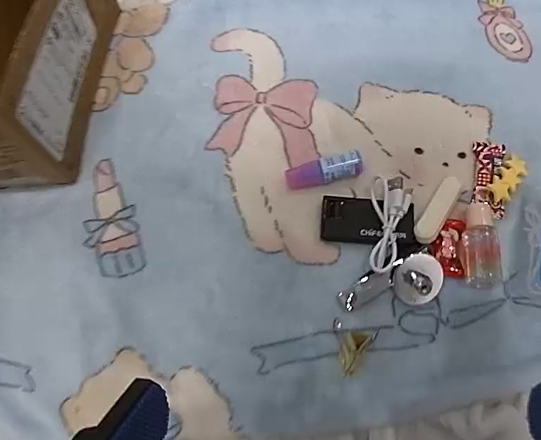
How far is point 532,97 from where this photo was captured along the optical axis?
1.100 ft

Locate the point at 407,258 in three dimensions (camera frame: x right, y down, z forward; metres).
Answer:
(0.096, 0.027, 0.291)

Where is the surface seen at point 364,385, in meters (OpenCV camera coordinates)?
(0.061, 0.111, 0.270)

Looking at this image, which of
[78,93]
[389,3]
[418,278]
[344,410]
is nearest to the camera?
[344,410]

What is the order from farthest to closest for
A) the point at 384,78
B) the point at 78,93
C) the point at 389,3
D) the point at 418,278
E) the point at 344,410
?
the point at 389,3 > the point at 384,78 > the point at 78,93 > the point at 418,278 > the point at 344,410

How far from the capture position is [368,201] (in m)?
0.305

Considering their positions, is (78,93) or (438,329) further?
(78,93)

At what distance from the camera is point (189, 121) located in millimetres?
344

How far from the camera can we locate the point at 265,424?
266 millimetres

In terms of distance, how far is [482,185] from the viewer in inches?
11.97

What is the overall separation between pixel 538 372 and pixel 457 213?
13.8 centimetres

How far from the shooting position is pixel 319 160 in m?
0.310

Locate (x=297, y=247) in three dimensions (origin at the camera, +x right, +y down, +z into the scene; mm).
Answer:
(19, 19, 306)

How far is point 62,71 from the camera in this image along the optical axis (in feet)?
0.940

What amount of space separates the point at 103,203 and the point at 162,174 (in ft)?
0.175

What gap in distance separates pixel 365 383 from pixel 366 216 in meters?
0.117

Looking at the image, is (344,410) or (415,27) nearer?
(344,410)

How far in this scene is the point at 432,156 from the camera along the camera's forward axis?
1.056 feet

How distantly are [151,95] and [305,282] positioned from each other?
20.7cm

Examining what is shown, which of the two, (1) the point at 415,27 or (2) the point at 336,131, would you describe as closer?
(2) the point at 336,131

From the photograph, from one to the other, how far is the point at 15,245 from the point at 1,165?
0.071m

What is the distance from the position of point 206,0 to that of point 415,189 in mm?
272

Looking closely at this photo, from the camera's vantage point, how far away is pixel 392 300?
0.287 m
